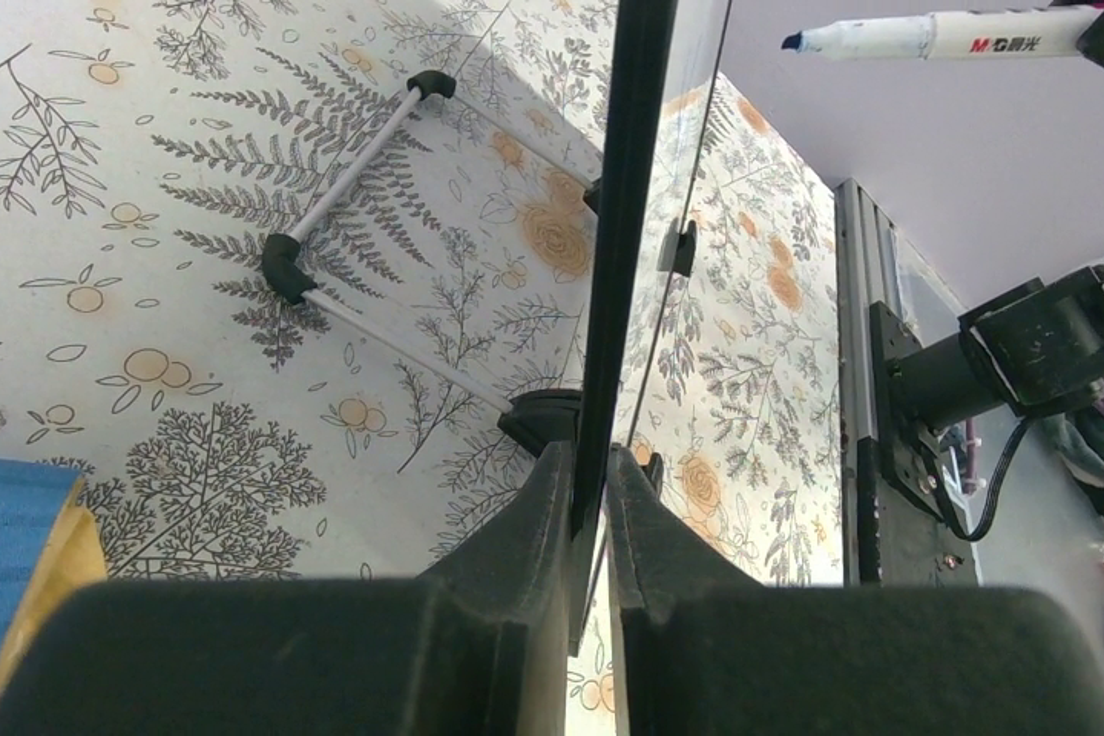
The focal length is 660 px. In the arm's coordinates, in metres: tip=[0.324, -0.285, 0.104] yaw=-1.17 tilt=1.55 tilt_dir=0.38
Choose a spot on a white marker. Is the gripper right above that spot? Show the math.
White marker: at (1008, 34)
Spot straight below the gripper: (408, 583)
Error right in the image ~ 0.037 m
Error up in the image ~ 0.075 m
Image right, in the arm's axes = (cos(yaw), sin(yaw)) = (cos(-1.17), sin(-1.17)) = (0.390, -0.921)
Image up, in the arm's axes = (-sin(yaw), cos(yaw)) = (0.921, 0.390)
Move = error right * image right + error up * image up = 0.037 * (0.390, -0.921) + 0.075 * (0.921, 0.390) = (0.084, -0.005) m
New position = tip + move = (0.324, -0.285) + (0.084, -0.005) = (0.408, -0.290) m
Length of the move = sqrt(0.084**2 + (-0.005)**2) = 0.084 m
Lined up (within 0.02 m)? 0.084 >= 0.02, so no
